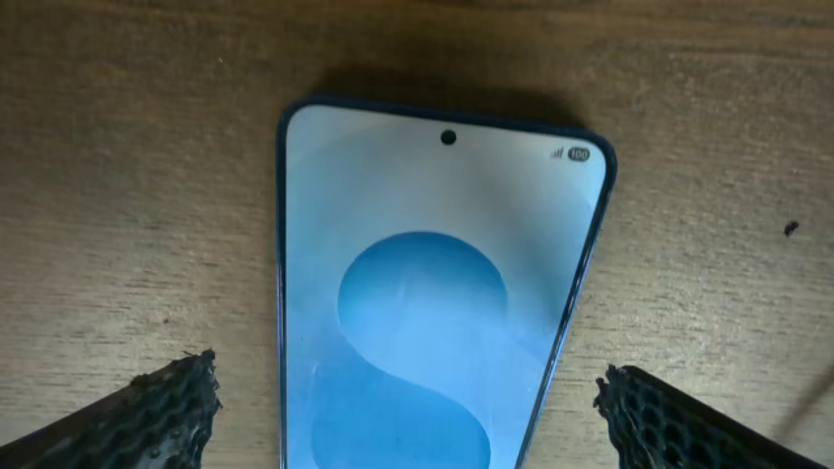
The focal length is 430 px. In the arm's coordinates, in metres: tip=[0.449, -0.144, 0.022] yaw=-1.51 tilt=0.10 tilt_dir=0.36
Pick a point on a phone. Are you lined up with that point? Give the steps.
Phone: pixel (430, 300)
Where the gripper would land: (416, 341)
Error right in the image ≈ 0.003 m
Error up in the image ≈ 0.012 m
Image right, in the arm's axes = (cos(yaw), sin(yaw)) = (cos(-1.51), sin(-1.51)) = (0.061, -0.998)
Image up, in the arm's axes = (-sin(yaw), cos(yaw)) = (0.998, 0.061)
Move = error right * image right + error up * image up = 0.003 * (0.061, -0.998) + 0.012 * (0.998, 0.061) = (0.012, -0.002) m
Goal = tip + move = (0.449, -0.144) + (0.012, -0.002) = (0.461, -0.146) m
Distance to move = sqrt(0.012^2 + (-0.002)^2) = 0.012 m
Lined up (within 0.02 m)? 0.012 < 0.02, so yes
